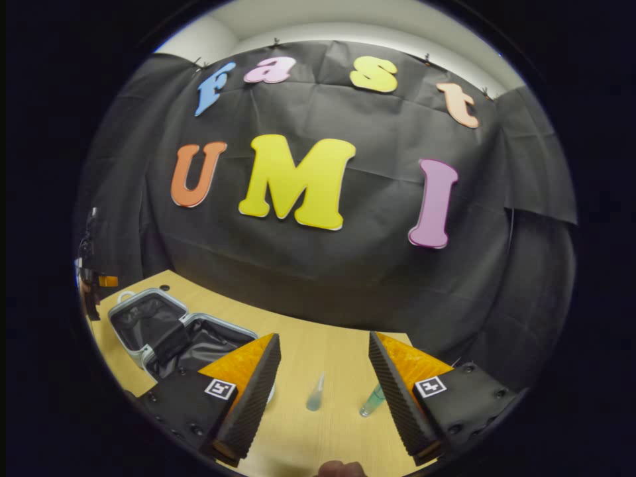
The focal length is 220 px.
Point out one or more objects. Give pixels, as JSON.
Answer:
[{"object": "wooden bench", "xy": [333, 423]}, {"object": "small clear tube", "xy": [316, 396]}]

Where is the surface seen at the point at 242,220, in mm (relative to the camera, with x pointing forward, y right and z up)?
(763, -274, 78)

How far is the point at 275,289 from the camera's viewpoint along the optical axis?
78.3 cm

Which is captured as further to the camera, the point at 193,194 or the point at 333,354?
the point at 193,194

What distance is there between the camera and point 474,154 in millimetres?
639

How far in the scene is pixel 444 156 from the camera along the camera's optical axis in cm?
65.7

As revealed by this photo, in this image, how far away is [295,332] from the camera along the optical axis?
26.69 inches

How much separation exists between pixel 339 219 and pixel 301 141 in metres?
0.35

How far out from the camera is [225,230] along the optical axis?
0.78 meters

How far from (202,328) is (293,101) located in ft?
3.09

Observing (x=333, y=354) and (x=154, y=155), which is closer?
(x=333, y=354)

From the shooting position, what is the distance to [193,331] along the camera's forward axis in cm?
50.2

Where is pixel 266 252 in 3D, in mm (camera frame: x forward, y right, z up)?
(764, -183, -55)

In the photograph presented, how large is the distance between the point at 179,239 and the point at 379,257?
0.84 m

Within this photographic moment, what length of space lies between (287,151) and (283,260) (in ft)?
1.45

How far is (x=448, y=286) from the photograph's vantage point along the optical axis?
0.70 meters

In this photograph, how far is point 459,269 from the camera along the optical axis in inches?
27.20
